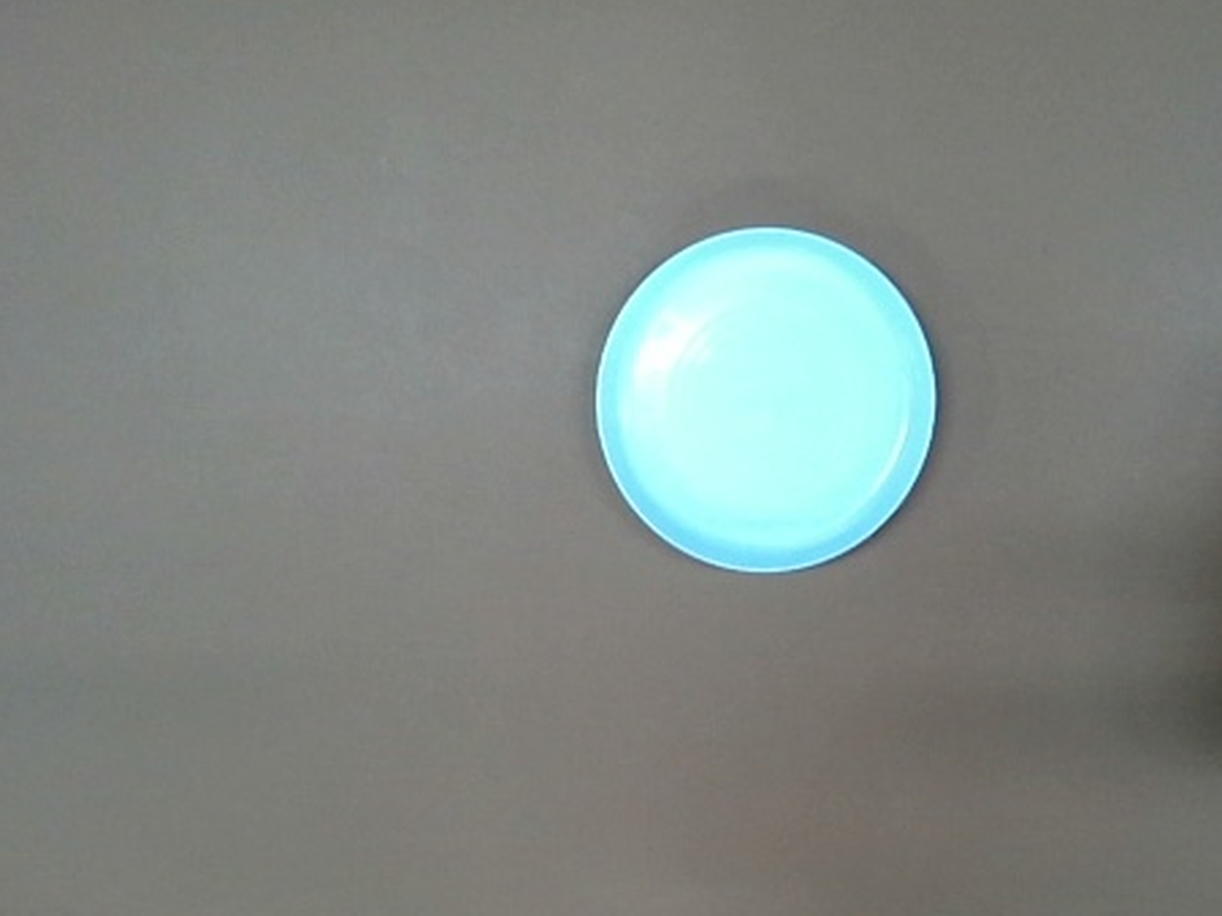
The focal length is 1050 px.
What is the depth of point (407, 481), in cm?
61.6
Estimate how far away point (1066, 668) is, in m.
0.608
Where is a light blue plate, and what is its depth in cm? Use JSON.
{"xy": [765, 367], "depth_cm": 58.6}
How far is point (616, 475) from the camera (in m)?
0.591
